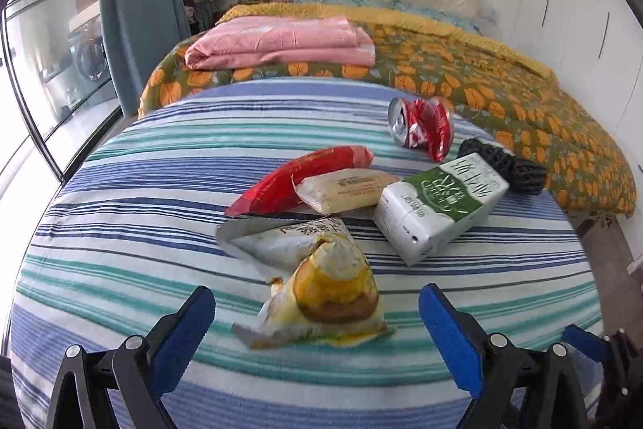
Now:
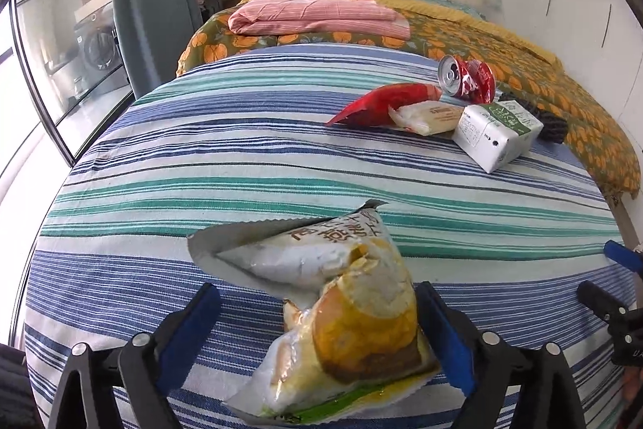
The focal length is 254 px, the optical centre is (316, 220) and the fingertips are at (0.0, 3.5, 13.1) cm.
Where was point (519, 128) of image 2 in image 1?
[461, 207]
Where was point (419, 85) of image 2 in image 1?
[342, 149]
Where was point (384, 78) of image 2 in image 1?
[322, 129]
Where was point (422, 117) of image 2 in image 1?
[322, 192]
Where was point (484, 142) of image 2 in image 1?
[402, 235]
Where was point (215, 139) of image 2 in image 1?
[133, 223]
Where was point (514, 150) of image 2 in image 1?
[452, 235]
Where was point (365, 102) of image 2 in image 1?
[264, 185]
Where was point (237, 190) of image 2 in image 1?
[139, 287]
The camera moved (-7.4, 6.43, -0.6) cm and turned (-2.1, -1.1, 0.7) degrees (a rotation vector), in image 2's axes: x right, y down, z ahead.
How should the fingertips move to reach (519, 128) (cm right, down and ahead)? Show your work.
Same point in image 1: (461, 207)
Lens distortion: too large to triangulate
Estimated depth ~ 15.7 cm
Right of the camera ~ 17.6 cm
Down from the camera ~ -8.0 cm
Offset = (right, down, depth) - fingertips = (17.6, -8.0, 15.7) - (0.0, 3.5, 13.1) = (17.6, -11.5, 2.6) cm
Would the fingertips close on that exact spot? no
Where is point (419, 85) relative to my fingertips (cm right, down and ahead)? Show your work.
Same point in image 1: (342, 149)
Lens distortion: too large to triangulate
Estimated depth ~ 20.2 cm
Right of the camera ~ 9.7 cm
Down from the camera ~ -12.8 cm
Offset = (right, down, depth) - fingertips = (9.7, -12.8, 20.2) - (0.0, 3.5, 13.1) = (9.7, -16.3, 7.1) cm
Would the fingertips close on that exact spot? no
